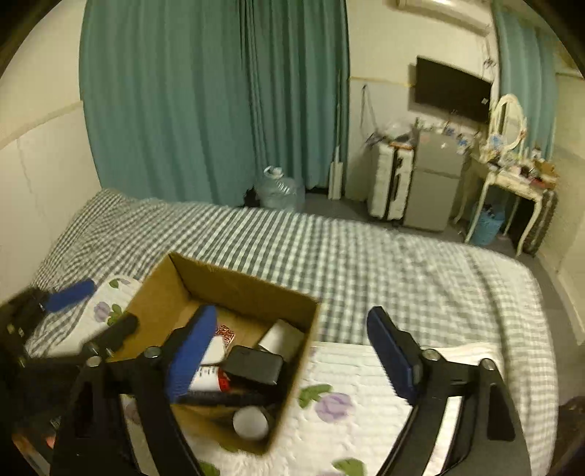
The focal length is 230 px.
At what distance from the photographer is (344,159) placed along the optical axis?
6.461 feet

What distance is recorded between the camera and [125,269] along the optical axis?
383 mm

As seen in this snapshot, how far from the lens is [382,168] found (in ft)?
4.864

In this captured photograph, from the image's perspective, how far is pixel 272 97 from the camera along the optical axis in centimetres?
181.4

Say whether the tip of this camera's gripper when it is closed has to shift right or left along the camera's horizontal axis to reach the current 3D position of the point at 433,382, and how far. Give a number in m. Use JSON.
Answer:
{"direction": "right", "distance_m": 0.049}

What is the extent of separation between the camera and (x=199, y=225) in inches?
20.04

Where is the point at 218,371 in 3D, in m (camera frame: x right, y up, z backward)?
(-0.094, -0.160, -0.246)

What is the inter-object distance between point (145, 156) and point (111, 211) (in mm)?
527

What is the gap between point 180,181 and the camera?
1.282 metres

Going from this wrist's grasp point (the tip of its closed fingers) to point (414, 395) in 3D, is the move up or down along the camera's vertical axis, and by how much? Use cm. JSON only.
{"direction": "down", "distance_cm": 1.9}

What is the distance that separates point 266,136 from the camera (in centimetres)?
205.3

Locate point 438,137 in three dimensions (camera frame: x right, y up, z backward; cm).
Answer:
(105.5, 78.1, -124.1)

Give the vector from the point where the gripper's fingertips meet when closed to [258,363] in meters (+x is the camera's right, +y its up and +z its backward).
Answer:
(-0.040, -0.099, -0.105)

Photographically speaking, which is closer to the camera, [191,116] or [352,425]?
[352,425]

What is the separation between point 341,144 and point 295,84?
717mm

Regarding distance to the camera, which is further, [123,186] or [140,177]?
[140,177]

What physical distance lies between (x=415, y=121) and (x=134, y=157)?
2.065 m

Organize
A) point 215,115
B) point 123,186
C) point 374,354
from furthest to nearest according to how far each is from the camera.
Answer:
1. point 215,115
2. point 123,186
3. point 374,354

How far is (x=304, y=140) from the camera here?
1.993 meters

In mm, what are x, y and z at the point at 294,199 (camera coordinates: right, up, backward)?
(18, 347, -1646)

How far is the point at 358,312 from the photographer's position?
0.335 m

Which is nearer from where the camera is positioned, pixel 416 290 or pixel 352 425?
pixel 352 425

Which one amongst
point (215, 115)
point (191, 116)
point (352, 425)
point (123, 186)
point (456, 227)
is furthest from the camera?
point (456, 227)

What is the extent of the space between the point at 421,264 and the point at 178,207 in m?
0.633

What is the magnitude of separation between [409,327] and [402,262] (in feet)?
0.443

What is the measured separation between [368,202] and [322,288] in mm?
1658

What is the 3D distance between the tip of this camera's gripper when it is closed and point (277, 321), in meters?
0.195
